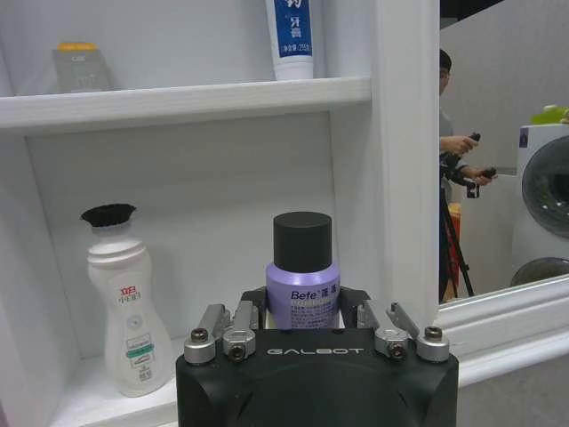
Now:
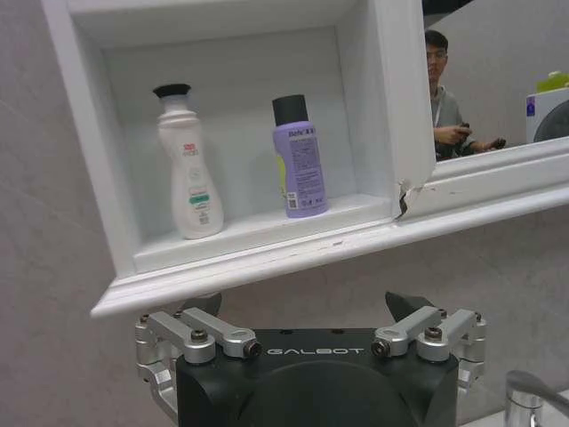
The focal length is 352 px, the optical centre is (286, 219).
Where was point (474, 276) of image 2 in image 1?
[463, 383]
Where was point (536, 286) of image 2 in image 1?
[528, 389]
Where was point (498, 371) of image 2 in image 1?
out of view
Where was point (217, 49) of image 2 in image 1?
[178, 138]
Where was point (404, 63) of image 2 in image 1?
[412, 199]
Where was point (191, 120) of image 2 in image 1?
[133, 256]
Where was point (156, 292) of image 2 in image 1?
out of view
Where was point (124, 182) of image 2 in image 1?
[42, 322]
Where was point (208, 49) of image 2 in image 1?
[166, 137]
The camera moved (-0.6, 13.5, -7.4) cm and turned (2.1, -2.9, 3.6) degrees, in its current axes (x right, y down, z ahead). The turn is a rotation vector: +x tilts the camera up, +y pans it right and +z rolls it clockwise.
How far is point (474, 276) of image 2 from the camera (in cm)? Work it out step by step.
Match in image 1: (463, 383)
Lens distortion: small
With the camera's turn undone = (463, 383) rotated by (-2.1, 2.9, -3.6) degrees = (500, 391)
Parallax in y = 391 - 276 = 115 px
Pixels from centre = 391 - 219 = 172 px
Depth = (focal length × move down - pixels from centre × move ahead) / parallax = (352 × 13.5 - 172 × (-7.4)) / 115 = (4752 - (-1272.8)) / 115 = 6024.8 / 115 = 52.4 cm
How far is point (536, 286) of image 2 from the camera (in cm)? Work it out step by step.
Match in image 1: (528, 389)
Lens distortion: small
With the camera's turn undone = (528, 389) rotated by (-2.1, 2.9, -3.6) degrees = (571, 395)
Parallax in y = 395 - 286 = 109 px
Pixels from centre = 395 - 219 = 176 px
Depth = (focal length × move down - pixels from centre × move ahead) / parallax = (352 × 13.5 - 176 × (-7.4)) / 109 = (4752 - (-1302.4)) / 109 = 6054.4 / 109 = 55.5 cm
